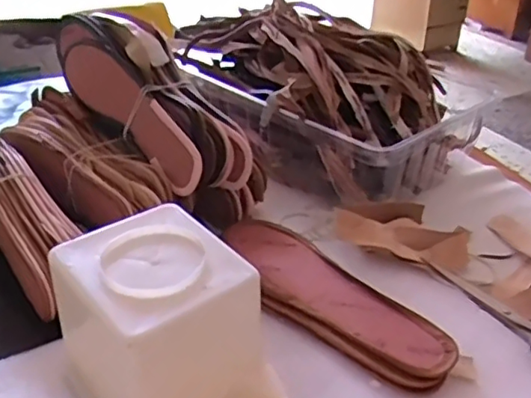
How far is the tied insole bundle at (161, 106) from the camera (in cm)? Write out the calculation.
Edges: (63, 16), (253, 207)
Actual span ≈ 28.2 cm
Span in the image = √((253 - 63)² + (207 - 16)²) = 269 px
Focal length ≈ 580 px
Distance from the camera = focal length × actual span / span in the image = 580 × 28.2 / 269 = 60.8 cm
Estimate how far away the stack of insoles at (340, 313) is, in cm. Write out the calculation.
Edges: (224, 232), (444, 379)
Actual span ≈ 22.9 cm
Span in the image = √((444 - 224)² + (379 - 232)²) = 265 px
Distance from the camera = focal length × actual span / span in the image = 580 × 22.9 / 265 = 50.1 cm
